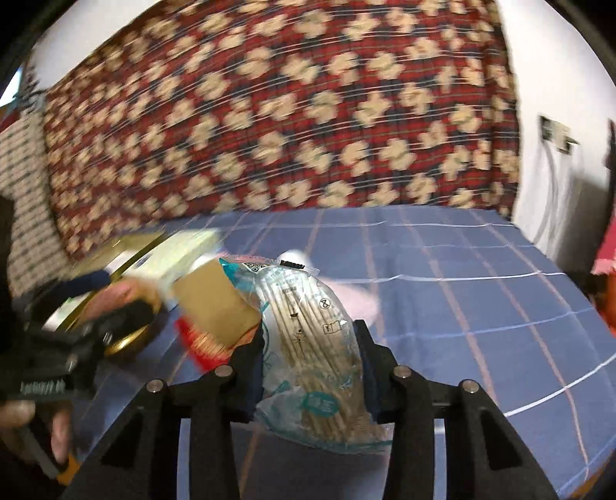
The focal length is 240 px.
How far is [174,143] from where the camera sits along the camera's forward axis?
0.454 m

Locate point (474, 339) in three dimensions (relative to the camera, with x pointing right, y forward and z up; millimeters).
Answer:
(154, 177, -70)

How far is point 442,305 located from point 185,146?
60.1cm

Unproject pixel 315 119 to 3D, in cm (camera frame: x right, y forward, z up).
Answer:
(0.9, 43.0, 30.6)

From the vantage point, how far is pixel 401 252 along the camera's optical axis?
32.7 cm

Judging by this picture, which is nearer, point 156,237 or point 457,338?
point 457,338

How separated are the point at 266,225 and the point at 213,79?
36.8cm

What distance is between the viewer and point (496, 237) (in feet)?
1.119

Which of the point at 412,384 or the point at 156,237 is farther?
the point at 156,237

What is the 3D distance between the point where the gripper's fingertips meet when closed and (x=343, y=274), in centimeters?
17.2

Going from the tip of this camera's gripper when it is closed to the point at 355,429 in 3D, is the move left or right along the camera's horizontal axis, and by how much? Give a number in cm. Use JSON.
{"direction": "right", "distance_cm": 1.7}

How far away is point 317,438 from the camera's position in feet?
0.250

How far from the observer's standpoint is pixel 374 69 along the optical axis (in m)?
0.355

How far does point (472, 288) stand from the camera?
239 millimetres

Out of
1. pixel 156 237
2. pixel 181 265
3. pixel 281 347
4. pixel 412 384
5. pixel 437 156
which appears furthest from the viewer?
pixel 437 156

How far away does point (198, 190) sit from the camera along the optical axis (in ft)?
1.744

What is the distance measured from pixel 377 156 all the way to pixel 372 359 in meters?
0.482

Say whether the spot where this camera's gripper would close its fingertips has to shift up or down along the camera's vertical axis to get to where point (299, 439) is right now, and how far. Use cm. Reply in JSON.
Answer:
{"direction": "down", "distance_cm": 3.4}

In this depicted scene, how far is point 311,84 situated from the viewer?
1.258 ft

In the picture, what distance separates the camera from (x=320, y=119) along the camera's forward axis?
0.429 meters

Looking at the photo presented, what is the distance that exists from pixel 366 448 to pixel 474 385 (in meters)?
0.052

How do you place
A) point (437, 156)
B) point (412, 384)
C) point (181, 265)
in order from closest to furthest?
point (412, 384)
point (181, 265)
point (437, 156)

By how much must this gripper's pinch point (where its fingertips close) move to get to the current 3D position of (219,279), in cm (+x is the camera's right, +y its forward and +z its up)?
(-7.4, 4.9, 2.5)

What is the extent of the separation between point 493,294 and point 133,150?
828 mm

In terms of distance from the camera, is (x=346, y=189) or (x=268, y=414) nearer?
(x=268, y=414)

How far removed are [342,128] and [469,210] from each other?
351 millimetres

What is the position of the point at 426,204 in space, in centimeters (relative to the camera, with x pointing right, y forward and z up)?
(27.4, 50.1, 14.3)
